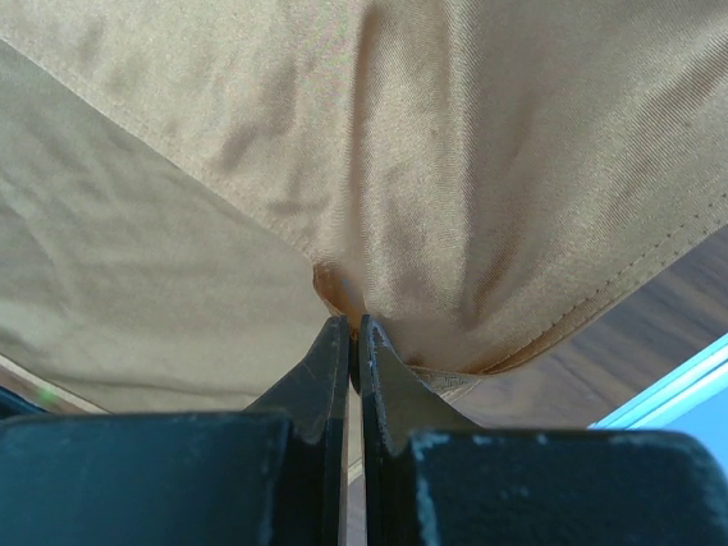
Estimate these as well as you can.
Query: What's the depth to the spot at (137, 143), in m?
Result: 0.187 m
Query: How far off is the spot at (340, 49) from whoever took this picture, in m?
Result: 0.151 m
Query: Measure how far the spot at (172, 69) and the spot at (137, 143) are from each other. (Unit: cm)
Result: 3.5 cm
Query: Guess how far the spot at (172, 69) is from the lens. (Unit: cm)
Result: 16.8 cm
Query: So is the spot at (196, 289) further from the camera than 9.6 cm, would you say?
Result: Yep
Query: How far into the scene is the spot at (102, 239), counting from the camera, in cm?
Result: 21.5 cm
